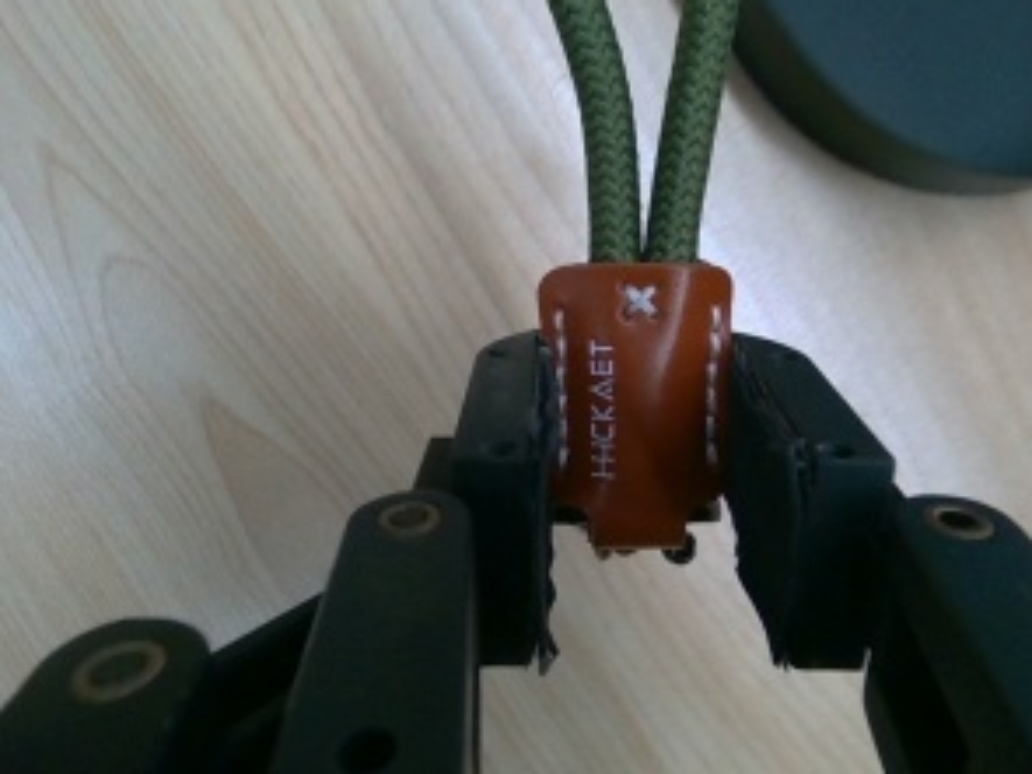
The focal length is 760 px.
The orange tag length?
1.4 inches.
Width of the orange tag greater than 0.4 inches? Yes or no?
Yes.
Tell me the distance from the viewpoint to the orange tag.
3.7 inches.
